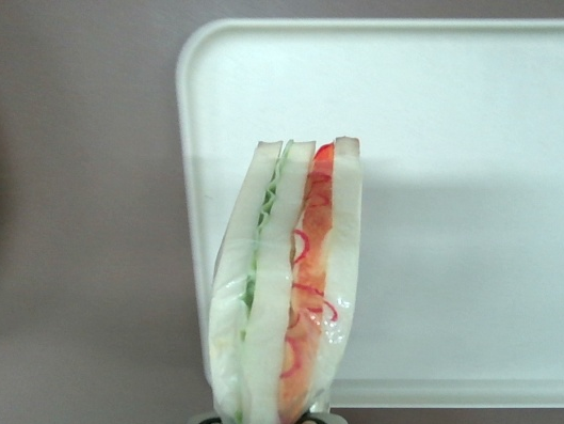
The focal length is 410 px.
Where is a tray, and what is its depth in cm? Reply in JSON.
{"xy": [498, 128], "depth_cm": 26.2}
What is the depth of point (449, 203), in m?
0.278
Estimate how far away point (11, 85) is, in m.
0.255
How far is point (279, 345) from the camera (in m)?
0.129
